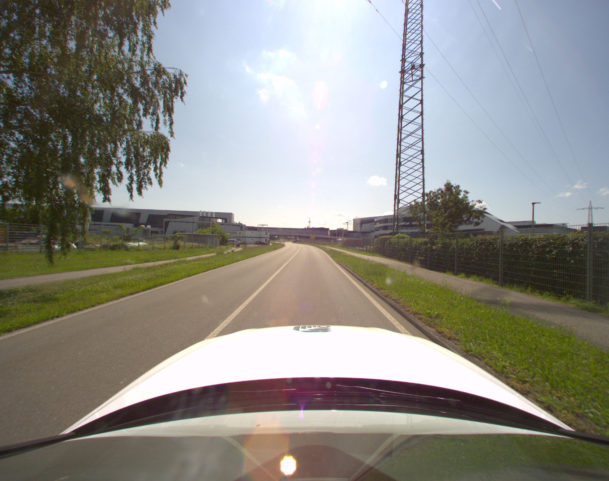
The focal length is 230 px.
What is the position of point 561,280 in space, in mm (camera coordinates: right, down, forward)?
(7190, 1167, 6471)

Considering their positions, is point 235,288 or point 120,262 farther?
point 120,262

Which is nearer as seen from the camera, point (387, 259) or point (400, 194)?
point (387, 259)

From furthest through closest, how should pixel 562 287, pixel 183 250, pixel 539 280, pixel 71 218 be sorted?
pixel 183 250 → pixel 71 218 → pixel 539 280 → pixel 562 287

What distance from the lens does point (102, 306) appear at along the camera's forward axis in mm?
5399

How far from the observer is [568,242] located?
20.8 ft

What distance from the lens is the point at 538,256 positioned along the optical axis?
713cm

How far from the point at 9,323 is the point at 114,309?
1.45m

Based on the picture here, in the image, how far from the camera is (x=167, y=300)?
19.8 ft

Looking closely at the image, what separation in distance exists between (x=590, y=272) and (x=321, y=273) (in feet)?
26.8

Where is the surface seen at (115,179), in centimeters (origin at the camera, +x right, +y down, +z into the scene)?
(-747, -228, 882)

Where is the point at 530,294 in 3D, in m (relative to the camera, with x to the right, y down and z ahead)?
(6.39, 1.58, 6.55)

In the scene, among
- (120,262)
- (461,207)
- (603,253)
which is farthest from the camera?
(120,262)

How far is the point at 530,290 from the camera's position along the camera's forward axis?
694 centimetres

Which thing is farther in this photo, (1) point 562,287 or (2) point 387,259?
(2) point 387,259

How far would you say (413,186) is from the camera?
28292 mm

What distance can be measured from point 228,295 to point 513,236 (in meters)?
9.97

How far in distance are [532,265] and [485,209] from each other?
28.6 feet

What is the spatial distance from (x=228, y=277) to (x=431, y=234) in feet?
36.0

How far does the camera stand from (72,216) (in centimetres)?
864

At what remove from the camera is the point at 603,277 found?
18.3 feet

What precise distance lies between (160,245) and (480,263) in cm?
4084

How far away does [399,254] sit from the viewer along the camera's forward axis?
1753 centimetres
